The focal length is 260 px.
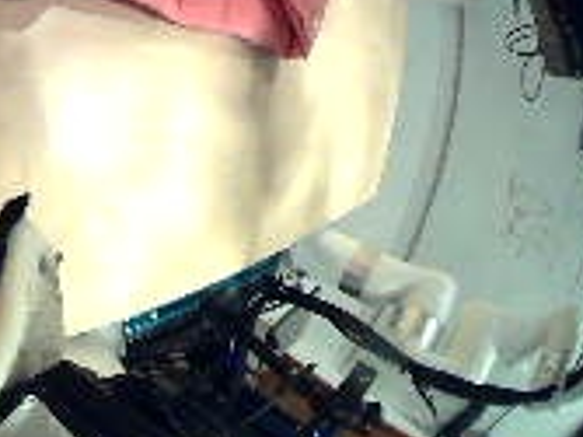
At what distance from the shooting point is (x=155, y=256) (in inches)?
8.51

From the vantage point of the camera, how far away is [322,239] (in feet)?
1.732

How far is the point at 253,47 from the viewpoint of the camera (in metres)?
0.208

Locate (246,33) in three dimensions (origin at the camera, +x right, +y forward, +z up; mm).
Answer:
(-26, 171, 140)

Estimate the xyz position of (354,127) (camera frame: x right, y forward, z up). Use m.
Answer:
(0.123, 0.488, 0.160)

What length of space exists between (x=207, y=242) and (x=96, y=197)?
0.448 feet

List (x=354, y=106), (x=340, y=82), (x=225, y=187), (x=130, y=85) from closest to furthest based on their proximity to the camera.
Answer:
(x=130, y=85), (x=225, y=187), (x=340, y=82), (x=354, y=106)

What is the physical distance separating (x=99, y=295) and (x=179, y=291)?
9.3cm

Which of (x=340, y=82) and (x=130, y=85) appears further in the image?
(x=340, y=82)

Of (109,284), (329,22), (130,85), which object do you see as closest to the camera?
(130,85)

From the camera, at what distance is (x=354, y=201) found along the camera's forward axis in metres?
0.656

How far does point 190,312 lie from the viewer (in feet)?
1.283

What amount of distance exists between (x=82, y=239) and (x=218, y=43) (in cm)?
18.7

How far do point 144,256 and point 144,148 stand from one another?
3.87 inches

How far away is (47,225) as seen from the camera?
0.123m

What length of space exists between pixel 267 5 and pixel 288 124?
14.5 cm

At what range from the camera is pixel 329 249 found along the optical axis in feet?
1.686

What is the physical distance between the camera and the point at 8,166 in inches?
3.45

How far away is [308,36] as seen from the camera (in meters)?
0.201

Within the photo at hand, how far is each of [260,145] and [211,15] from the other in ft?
0.480

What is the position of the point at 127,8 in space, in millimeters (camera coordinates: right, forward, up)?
(-90, 104, 126)

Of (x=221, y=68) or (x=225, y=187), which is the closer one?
(x=221, y=68)

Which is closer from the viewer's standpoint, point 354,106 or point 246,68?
point 246,68
